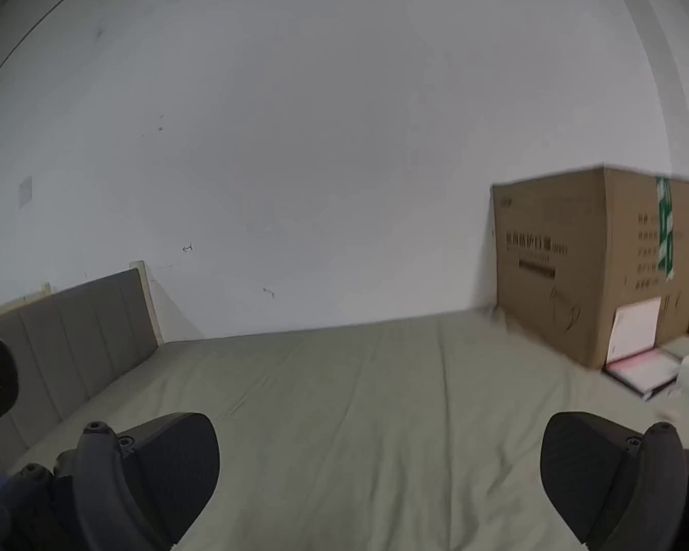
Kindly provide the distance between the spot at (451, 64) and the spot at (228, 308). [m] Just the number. 1.355
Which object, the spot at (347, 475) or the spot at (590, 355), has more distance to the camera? spot at (590, 355)
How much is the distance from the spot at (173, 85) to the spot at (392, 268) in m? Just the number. 1.246
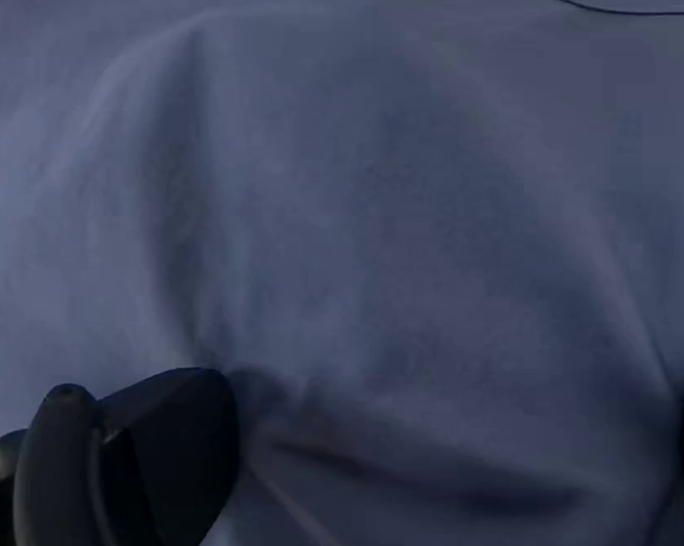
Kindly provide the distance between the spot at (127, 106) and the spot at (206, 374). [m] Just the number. 0.104
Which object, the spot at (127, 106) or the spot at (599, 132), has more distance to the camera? spot at (127, 106)
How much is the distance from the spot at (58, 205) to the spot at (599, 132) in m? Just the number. 0.203
